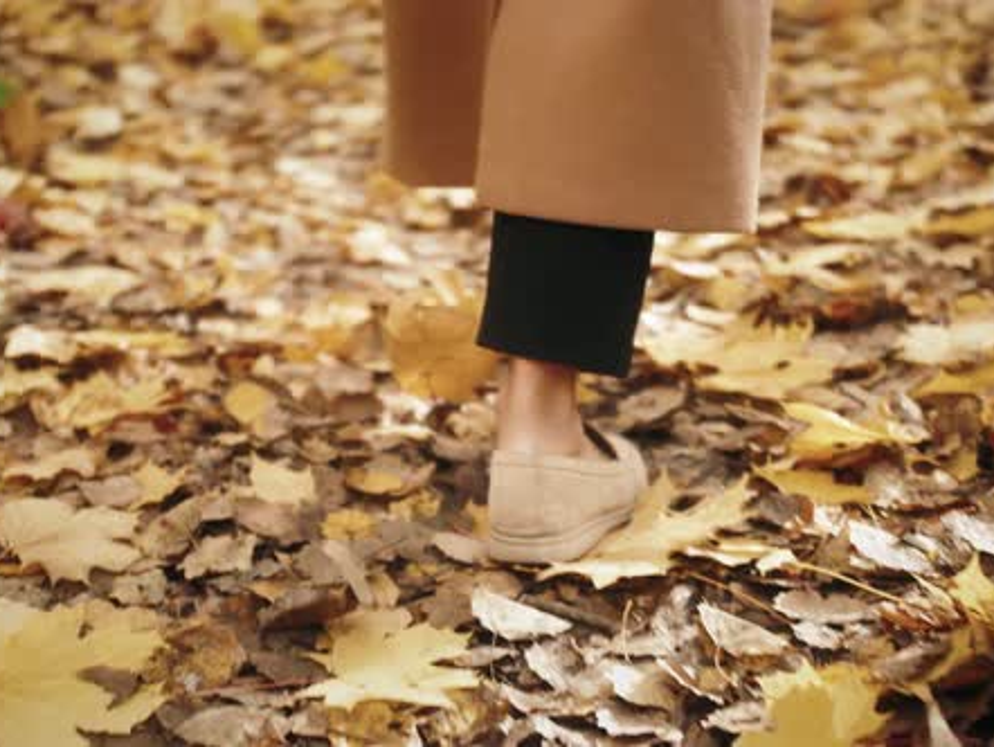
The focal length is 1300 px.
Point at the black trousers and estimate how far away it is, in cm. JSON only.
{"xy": [565, 291], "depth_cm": 101.8}
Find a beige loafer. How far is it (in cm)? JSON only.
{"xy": [561, 500], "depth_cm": 107.0}
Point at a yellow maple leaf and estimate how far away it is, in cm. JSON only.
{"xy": [657, 534], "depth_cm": 108.6}
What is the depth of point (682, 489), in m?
1.19
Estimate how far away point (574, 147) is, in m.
0.95
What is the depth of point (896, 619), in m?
0.95
